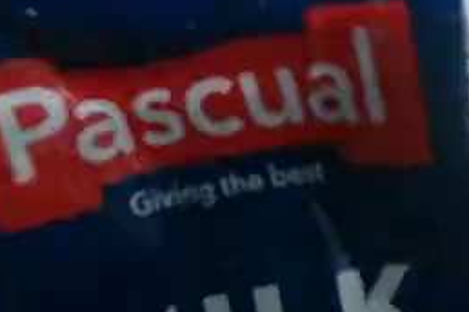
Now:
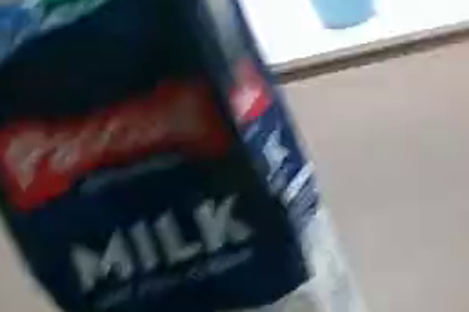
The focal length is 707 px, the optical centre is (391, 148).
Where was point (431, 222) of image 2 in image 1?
out of view
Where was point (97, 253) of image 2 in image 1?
out of view
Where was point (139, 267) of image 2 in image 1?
out of view
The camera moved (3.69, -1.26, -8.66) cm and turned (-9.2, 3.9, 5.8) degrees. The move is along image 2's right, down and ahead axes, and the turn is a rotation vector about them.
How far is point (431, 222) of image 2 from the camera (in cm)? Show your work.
Same point in image 1: out of view, so can't triangulate
Depth ~ 38.0 cm
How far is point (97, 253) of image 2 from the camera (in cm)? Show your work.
Same point in image 1: out of view, so can't triangulate
Depth ~ 17.5 cm
